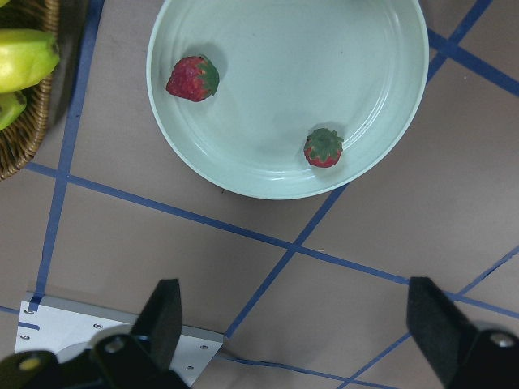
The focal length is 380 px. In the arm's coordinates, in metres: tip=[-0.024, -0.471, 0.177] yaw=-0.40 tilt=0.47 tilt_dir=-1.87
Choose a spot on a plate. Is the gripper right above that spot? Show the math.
Plate: pixel (303, 65)
Where the gripper would land: (271, 104)
Offset right in the image ≈ 0.023 m
Offset up in the image ≈ 0.029 m
Image right, in the arm's axes = (cos(yaw), sin(yaw)) = (cos(-0.40), sin(-0.40)) = (0.921, -0.389)
Image up, in the arm's axes = (-sin(yaw), cos(yaw)) = (0.389, 0.921)
Move = offset right × image right + offset up × image up = 0.023 × (0.921, -0.389) + 0.029 × (0.389, 0.921) = (0.032, 0.018) m
New position = tip + move = (-0.024, -0.471) + (0.032, 0.018) = (0.008, -0.453) m
Distance to move = √(0.032² + 0.018²) = 0.037 m
Lined up (within 0.02 m)? 0.037 ≥ 0.02, so no
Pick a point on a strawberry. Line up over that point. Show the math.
Strawberry: pixel (193, 81)
Where the gripper would land: (271, 104)
Offset right in the image ≈ -0.054 m
Offset up in the image ≈ 0.032 m
Image right, in the arm's axes = (cos(yaw), sin(yaw)) = (cos(-0.40), sin(-0.40)) = (0.921, -0.389)
Image up, in the arm's axes = (-sin(yaw), cos(yaw)) = (0.389, 0.921)
Move = offset right × image right + offset up × image up = -0.054 × (0.921, -0.389) + 0.032 × (0.389, 0.921) = (-0.037, 0.050) m
New position = tip + move = (-0.024, -0.471) + (-0.037, 0.050) = (-0.061, -0.421) m
Distance to move = √((-0.037)² + 0.050²) = 0.062 m
Lined up before moving (within 0.02 m)? 0.062 ≥ 0.02, so no
